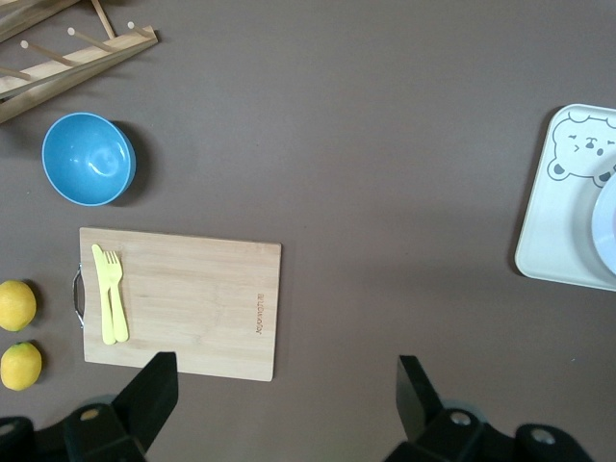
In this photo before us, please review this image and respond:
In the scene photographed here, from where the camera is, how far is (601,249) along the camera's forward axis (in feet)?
1.90

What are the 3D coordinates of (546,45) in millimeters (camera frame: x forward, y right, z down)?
(535, 340, -274)

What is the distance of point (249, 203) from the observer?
59.2cm

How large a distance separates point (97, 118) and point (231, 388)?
481 mm

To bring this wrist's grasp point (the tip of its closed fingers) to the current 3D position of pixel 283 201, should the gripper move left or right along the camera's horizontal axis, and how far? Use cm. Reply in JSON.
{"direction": "left", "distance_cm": 3.3}

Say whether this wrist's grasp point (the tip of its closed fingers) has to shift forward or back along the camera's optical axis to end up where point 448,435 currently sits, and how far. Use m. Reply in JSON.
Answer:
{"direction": "back", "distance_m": 0.067}

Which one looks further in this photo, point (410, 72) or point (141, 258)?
point (141, 258)

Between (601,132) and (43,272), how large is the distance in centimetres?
91.7

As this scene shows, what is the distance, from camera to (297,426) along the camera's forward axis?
0.66m

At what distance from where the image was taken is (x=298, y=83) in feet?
1.83

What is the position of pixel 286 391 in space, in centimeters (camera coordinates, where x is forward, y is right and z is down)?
(64.5, -4.3, 27.1)

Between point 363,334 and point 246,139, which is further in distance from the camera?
point 363,334

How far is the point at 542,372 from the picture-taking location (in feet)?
2.03

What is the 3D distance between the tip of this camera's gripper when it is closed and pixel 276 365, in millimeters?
502

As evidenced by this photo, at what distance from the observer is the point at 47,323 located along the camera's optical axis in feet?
2.12

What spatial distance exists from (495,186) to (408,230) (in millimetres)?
148

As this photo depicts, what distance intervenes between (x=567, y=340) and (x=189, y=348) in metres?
0.63

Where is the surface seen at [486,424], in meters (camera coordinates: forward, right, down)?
(0.105, 0.050, 0.054)

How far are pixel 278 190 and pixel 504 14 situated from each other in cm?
41.4

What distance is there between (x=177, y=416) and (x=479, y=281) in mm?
572

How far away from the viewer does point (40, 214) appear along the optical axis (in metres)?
0.61

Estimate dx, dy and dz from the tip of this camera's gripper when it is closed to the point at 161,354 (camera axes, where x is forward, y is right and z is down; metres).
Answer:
(-0.019, -0.048, -0.015)

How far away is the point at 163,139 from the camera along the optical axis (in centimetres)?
58.1

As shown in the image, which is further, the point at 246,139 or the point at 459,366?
the point at 459,366

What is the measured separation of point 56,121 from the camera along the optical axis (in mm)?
531
